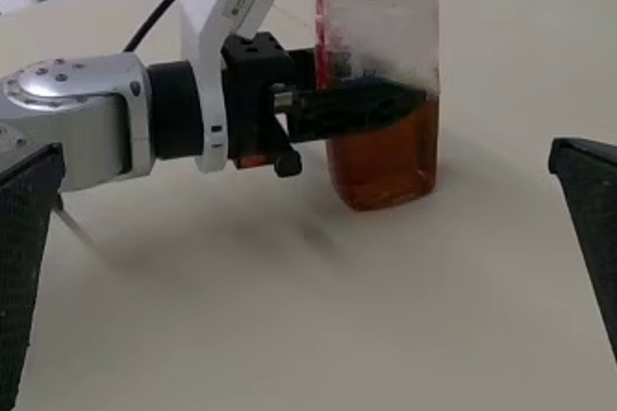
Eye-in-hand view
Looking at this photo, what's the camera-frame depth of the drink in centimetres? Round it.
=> roughly 37 centimeters
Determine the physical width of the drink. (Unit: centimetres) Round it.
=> roughly 6 centimeters
